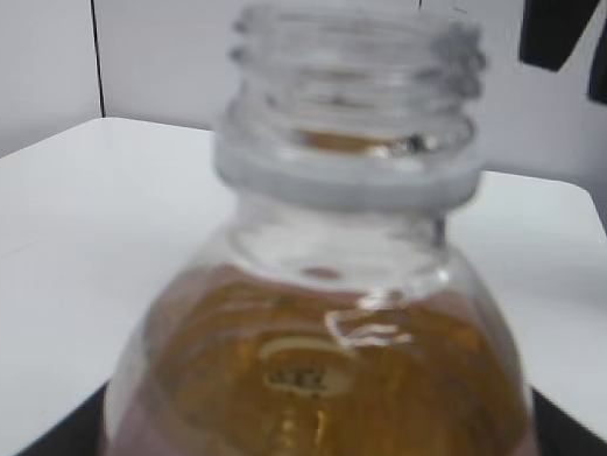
**Question:** Depth-wise, how much farther is point <105, 95> than point <516, 357>? Give it in m.
**Answer:** Around 0.339 meters, I think.

**Question:** Estimate the distance from the camera to point <238, 1>. Give it in m.
**Answer:** Estimated at 0.587 meters.

**Question:** How much is the distance from point <516, 357> to point <451, 221>? Give it in m.
**Answer:** They're about 0.163 meters apart.

**Question:** How far is point <4, 198> from me, looking through this camera? Give it in m.
**Answer:** Approximately 0.466 meters.

**Question:** I need the actual distance from point <588, 106> to point <27, 313>, not the on-screen one. Give it in m.
**Answer:** ~0.498 meters

**Question:** Depth-wise, point <27, 313> or point <588, 106>: which comes first?
**Answer:** That would be point <27, 313>.

